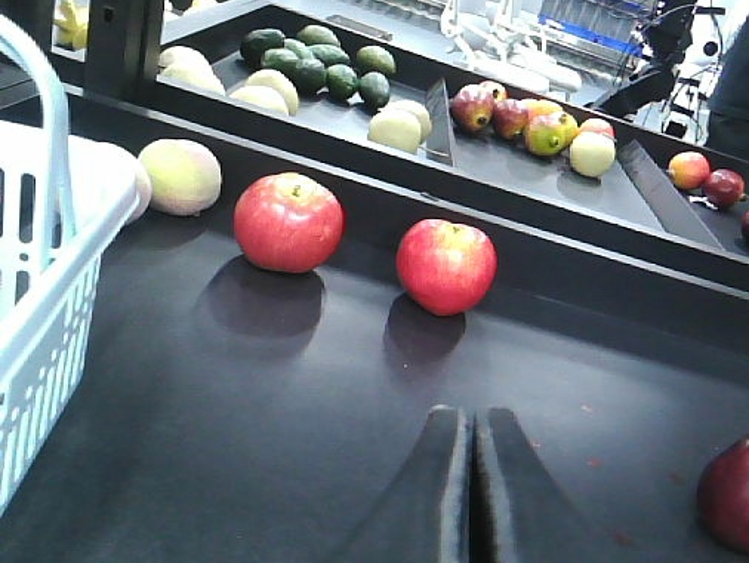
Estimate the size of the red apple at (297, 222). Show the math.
Actual span ≈ 9.9 cm
Edges: (234, 222), (344, 222)
Span in the image = 344 - 234 = 110 px
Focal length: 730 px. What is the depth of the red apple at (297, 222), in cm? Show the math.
Depth = focal length * actual span / span in the image = 730 * 9.9 / 110 = 65.7 cm
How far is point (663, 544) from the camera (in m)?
0.535
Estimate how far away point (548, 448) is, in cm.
59.4
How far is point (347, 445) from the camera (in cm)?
52.1
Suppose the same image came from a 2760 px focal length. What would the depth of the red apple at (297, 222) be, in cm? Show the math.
Depth = focal length * actual span / span in the image = 2760 * 9.9 / 110 = 248.4 cm
